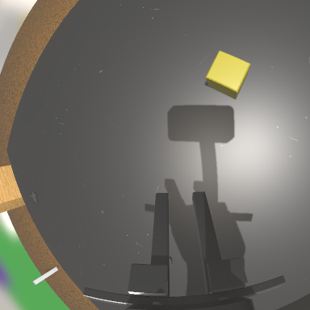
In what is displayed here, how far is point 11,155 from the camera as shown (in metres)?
0.423

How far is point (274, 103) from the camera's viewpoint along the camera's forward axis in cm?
13.2

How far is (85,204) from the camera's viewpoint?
0.849 feet

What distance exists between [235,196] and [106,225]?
19.6 centimetres

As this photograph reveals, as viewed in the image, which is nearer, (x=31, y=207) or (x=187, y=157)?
(x=187, y=157)

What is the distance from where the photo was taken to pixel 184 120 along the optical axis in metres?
0.175

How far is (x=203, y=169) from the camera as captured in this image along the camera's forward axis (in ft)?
0.562

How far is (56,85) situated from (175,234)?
13.09 inches

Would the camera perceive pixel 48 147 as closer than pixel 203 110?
No

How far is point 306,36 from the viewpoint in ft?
0.320

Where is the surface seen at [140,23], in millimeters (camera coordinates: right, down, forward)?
(-24, -186, 183)

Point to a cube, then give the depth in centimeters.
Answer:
(227,74), 12.2 centimeters

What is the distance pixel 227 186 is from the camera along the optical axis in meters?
0.162

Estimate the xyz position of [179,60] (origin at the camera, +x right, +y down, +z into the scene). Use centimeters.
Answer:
(2.7, -10.9, 16.8)

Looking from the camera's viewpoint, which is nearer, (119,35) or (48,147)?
(119,35)

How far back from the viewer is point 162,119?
0.185 m

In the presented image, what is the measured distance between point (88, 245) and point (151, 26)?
382 millimetres
